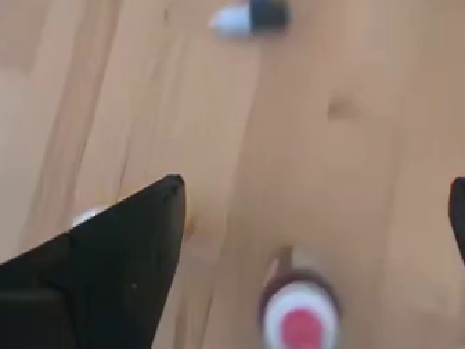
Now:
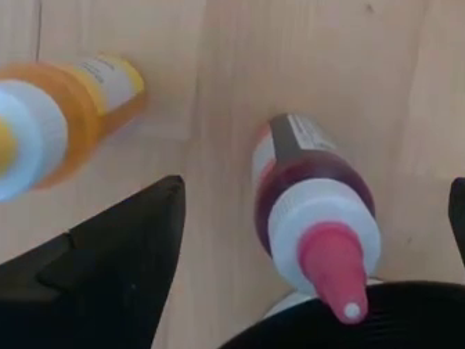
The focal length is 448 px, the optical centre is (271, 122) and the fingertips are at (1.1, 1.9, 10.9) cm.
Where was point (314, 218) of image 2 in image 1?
[293, 305]
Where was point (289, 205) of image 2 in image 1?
[280, 298]
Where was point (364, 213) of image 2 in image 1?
[332, 312]
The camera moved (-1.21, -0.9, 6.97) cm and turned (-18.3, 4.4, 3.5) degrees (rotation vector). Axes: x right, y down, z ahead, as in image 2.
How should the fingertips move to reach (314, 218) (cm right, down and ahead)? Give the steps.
In image 1: (293, 305)
Lens distortion: small
With the camera's turn undone = (293, 305) rotated by (18.3, -4.4, -3.5) degrees = (264, 152)
Shift in y = 152 − 218 = -66 px
Pixels from centre = 152 − 122 = 30 px
Depth = (focal length × move down − pixels from centre × move ahead) ÷ shift = (448 × (-0.9) − 30 × 6.97) ÷ (-66) = (-403.2 − 209.1) ÷ (-66) = -612.3 ÷ (-66) = 9.3 cm
Right of the camera = (x − centre x) × depth ÷ focal length = (314 − 271) × 9.3 ÷ 448 = 0.9 cm
Down from the camera = (y − centre y) × depth ÷ focal length = (218 − 122) × 9.3 ÷ 448 = 2.0 cm
Offset = (right, down, depth) − fingertips = (0.9, 2.0, 9.3) − (1.1, 1.9, 10.9) = (-0.2, 0.1, -1.6) cm
Between the fingers? yes
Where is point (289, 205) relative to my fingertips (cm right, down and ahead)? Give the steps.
In image 1: (280, 298)
Lens distortion: small
With the camera's turn undone = (280, 298) rotated by (18.3, -4.4, -3.5) degrees = (252, 147)
Shift in y = 147 − 205 = -58 px
Pixels from centre = 147 − 122 = 25 px
Depth = (focal length × move down − pixels from centre × move ahead) ÷ shift = (448 × (-0.9) − 25 × 6.97) ÷ (-58) = (-403.2 − 174.25) ÷ (-58) = -577.45 ÷ (-58) = 10.0 cm
Right of the camera = (x − centre x) × depth ÷ focal length = (289 − 271) × 10.0 ÷ 448 = 0.4 cm
Down from the camera = (y − centre y) × depth ÷ focal length = (205 − 122) × 10.0 ÷ 448 = 1.9 cm
Offset = (right, down, depth) − fingertips = (0.4, 1.9, 10.0) − (1.1, 1.9, 10.9) = (-0.7, 0.0, -0.9) cm
Between the fingers? yes
